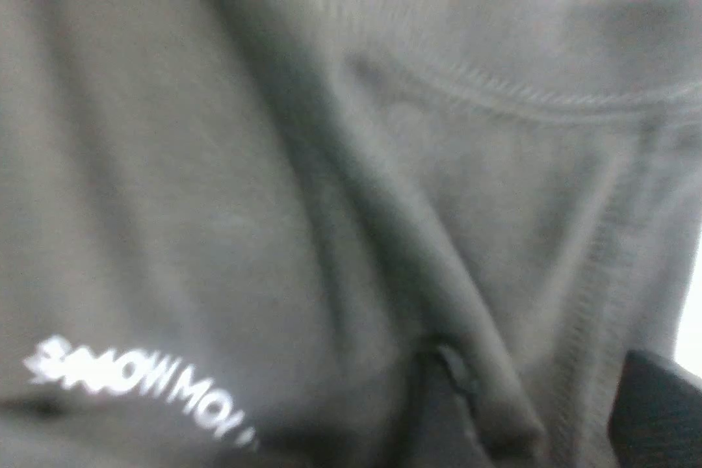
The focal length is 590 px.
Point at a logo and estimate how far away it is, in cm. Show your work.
Location: (143, 372)
Endpoints: (36, 349), (243, 412)
Span in pixels = √((243 − 36)² + (412 − 349)²) = 216 px
True span ≈ 4.9 cm
Distance from the camera = focal length × true span / span in pixels = 590 × 4.9 / 216 = 13.4 cm
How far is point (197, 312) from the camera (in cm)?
13.2
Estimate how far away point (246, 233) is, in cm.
13.1
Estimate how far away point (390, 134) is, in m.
0.127
